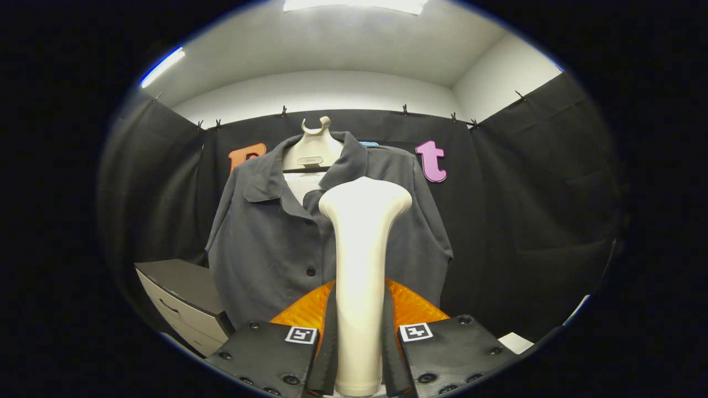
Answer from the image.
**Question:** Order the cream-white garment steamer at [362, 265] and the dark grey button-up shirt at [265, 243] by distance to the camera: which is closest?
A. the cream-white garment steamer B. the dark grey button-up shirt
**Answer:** A

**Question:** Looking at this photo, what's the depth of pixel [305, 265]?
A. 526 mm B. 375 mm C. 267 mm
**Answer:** C

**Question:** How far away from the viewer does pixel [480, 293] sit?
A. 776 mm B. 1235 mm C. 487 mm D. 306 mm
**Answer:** A

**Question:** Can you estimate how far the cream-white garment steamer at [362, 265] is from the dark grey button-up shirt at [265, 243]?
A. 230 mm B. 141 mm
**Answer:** A

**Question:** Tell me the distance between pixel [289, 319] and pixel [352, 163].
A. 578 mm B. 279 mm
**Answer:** B

